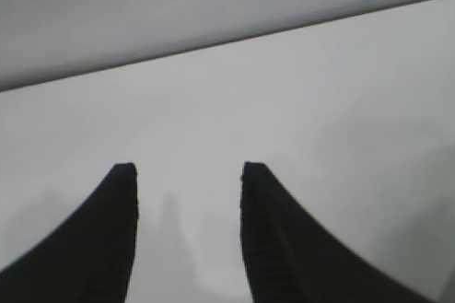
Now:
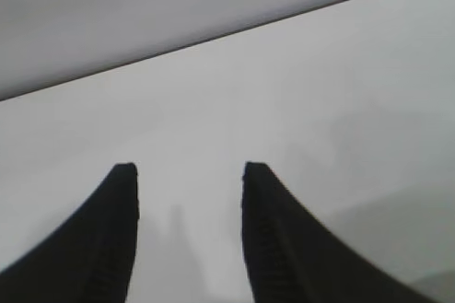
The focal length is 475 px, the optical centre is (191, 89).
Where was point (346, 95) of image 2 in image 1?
[387, 109]
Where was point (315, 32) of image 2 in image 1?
[356, 39]
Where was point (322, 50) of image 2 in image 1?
[363, 58]
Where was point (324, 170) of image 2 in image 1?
[360, 189]
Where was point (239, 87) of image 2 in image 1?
[272, 91]
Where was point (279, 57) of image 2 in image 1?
[316, 63]
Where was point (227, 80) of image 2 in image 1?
[259, 83]
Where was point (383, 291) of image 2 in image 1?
on the gripper
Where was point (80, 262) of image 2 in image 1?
on the gripper
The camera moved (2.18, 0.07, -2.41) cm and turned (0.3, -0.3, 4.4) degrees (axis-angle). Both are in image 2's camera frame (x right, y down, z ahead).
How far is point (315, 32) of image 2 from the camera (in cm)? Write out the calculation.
Match in image 1: (356, 39)
Lens distortion: small
Corrected for the turn = (356, 39) rotated by (-0.3, 0.3, -4.4) degrees = (354, 29)
Disparity in x = 354 - 315 = 39 px
Pixels from centre = 354 - 191 = 163 px
Depth = (focal length · move right - pixels from centre · move ahead) / disparity = (475 · 2.18 - 163 · (-2.41)) / 39 = (1035.5 - (-392.83)) / 39 = 1428.33 / 39 = 36.6 cm
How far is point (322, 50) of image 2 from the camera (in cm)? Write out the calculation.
Match in image 1: (363, 58)
Lens distortion: small
Corrected for the turn = (363, 58) rotated by (-0.3, 0.3, -4.4) degrees = (363, 47)
Disparity in x = 363 - 322 = 41 px
Pixels from centre = 363 - 191 = 172 px
Depth = (focal length · move right - pixels from centre · move ahead) / disparity = (475 · 2.18 - 172 · (-2.41)) / 41 = (1035.5 - (-414.52)) / 41 = 1450.02 / 41 = 35.4 cm
